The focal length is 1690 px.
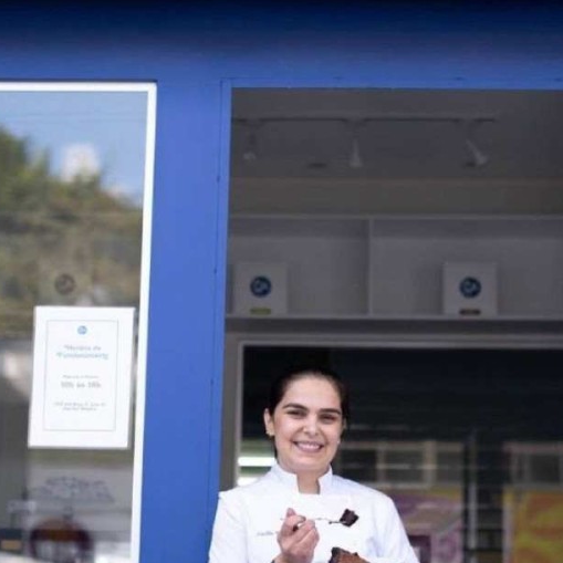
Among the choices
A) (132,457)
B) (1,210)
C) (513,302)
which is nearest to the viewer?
(132,457)

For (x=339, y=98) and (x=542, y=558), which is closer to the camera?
(x=339, y=98)

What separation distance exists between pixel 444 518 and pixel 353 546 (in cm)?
432

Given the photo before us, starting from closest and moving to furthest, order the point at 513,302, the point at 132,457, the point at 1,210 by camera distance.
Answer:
the point at 132,457
the point at 1,210
the point at 513,302

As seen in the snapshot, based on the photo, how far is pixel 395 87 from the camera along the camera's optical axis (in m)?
3.58

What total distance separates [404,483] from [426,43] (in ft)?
13.7

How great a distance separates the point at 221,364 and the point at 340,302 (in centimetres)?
348

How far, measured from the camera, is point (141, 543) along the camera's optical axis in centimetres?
335

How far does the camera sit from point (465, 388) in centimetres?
735

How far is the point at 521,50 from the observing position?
357 centimetres

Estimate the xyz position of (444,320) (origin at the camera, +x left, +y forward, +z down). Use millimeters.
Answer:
(-651, 6749, 154)

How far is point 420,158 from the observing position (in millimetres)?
6328

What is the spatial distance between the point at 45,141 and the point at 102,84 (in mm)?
280

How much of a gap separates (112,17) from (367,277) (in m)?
3.29

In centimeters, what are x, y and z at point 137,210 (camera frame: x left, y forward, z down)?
(31, 364, -15)

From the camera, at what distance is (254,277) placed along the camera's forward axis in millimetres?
6756

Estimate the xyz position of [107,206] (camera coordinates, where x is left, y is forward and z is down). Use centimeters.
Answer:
(39, 388, -17)

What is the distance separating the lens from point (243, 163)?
646 cm

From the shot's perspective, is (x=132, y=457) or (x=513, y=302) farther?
(x=513, y=302)

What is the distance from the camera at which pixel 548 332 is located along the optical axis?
6826mm

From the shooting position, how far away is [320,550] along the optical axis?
3228 millimetres

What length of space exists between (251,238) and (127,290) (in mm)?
3228

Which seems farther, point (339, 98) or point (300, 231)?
point (300, 231)
